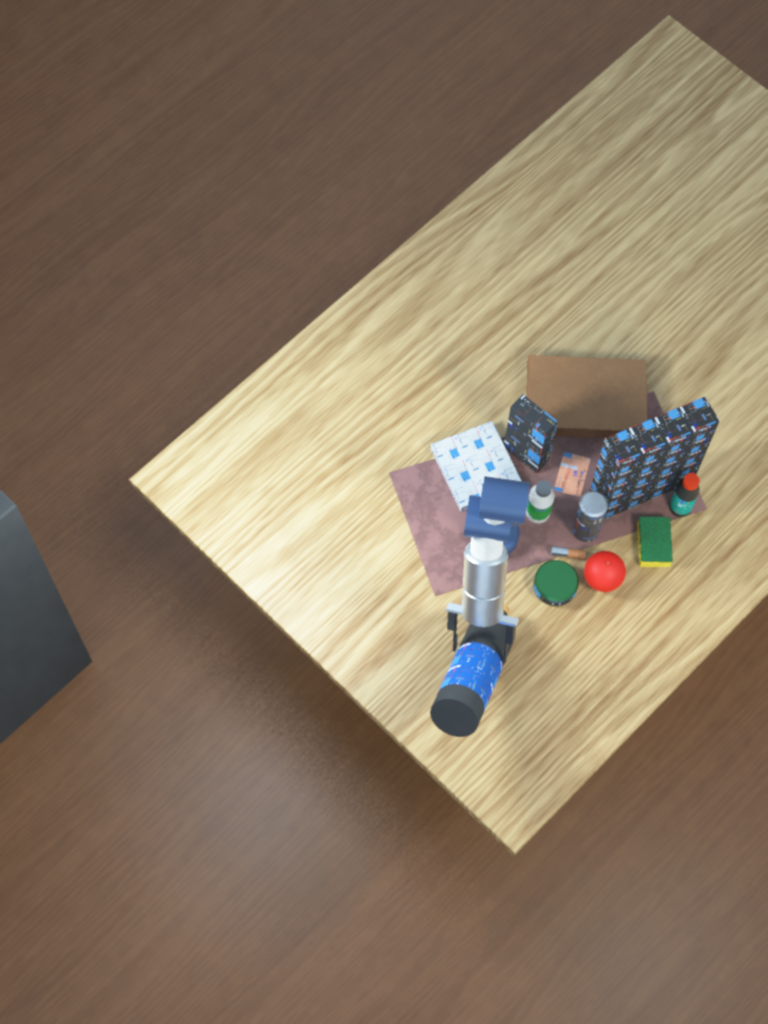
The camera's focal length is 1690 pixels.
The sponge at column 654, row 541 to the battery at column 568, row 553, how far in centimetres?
17
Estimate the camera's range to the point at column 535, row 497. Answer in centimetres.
322
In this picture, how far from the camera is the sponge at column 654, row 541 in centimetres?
325
